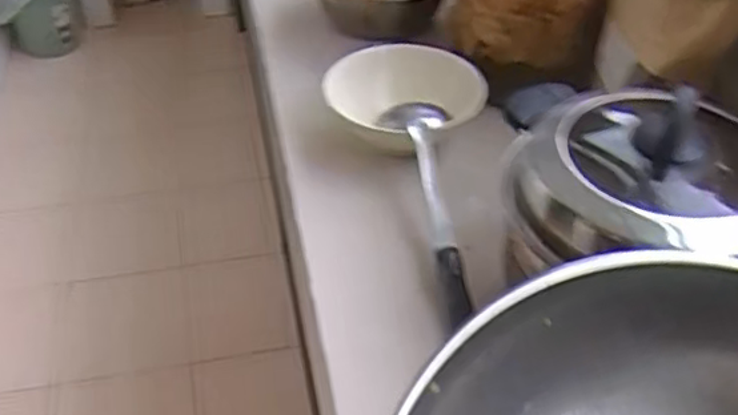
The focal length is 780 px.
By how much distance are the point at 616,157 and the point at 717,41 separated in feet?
0.83

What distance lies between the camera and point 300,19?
1185 mm

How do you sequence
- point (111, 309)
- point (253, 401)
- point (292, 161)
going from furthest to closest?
point (111, 309) → point (253, 401) → point (292, 161)

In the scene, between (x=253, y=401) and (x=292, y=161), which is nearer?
(x=292, y=161)

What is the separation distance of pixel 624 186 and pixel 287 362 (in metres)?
1.10

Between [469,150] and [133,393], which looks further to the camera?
[133,393]

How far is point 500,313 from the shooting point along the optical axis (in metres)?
0.38

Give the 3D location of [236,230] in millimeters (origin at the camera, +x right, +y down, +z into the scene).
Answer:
(-327, 58, 1902)

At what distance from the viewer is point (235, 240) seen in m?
1.89

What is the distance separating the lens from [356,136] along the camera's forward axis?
905 mm

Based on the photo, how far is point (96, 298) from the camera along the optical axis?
181.1 centimetres

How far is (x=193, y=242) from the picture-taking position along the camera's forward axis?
1.88 meters

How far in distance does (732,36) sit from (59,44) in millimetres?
2218

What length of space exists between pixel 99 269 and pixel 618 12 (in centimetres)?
136.7

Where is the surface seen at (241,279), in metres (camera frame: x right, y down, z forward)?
(-0.295, 0.168, 1.783)

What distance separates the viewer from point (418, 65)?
96.7cm

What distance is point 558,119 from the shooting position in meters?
0.70

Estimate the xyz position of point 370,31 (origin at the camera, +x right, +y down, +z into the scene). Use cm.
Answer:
(0.2, -26.7, 118.3)

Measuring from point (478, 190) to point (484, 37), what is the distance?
0.21 meters

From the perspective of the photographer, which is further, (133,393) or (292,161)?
(133,393)

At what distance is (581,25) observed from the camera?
3.070 ft

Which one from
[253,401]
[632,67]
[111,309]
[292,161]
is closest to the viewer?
[632,67]

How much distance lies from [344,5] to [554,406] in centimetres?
85.0
